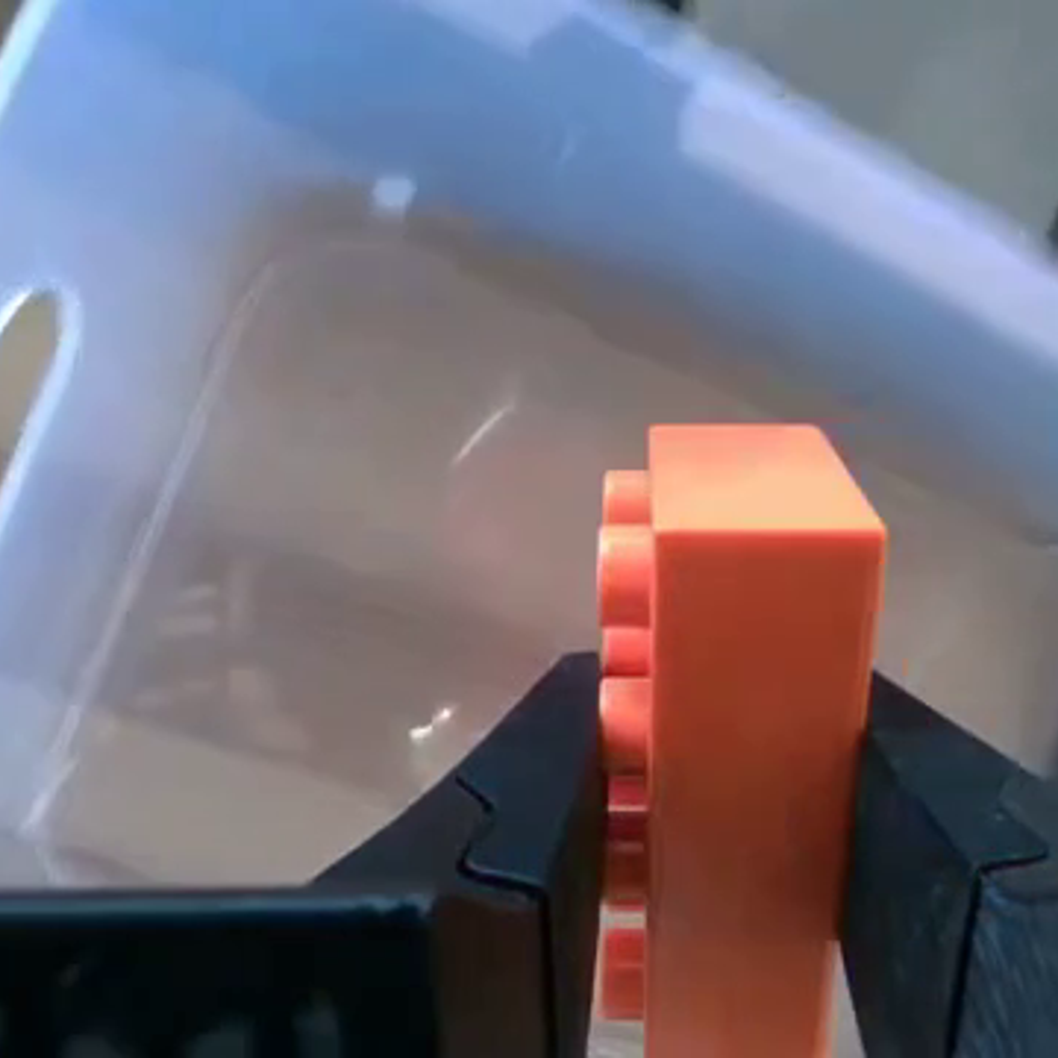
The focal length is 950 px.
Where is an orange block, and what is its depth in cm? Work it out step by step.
Pixel: (750, 574)
Edge pixels: (606, 742), (856, 742)
Span in the image = 856 − 606 = 250 px
Physical span ≈ 2.2 cm
Distance from the camera = focal length × physical span ÷ span in the image = 950 × 2.2 ÷ 250 = 8.4 cm
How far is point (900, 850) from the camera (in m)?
0.073
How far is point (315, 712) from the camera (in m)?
0.161
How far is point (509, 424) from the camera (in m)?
0.161
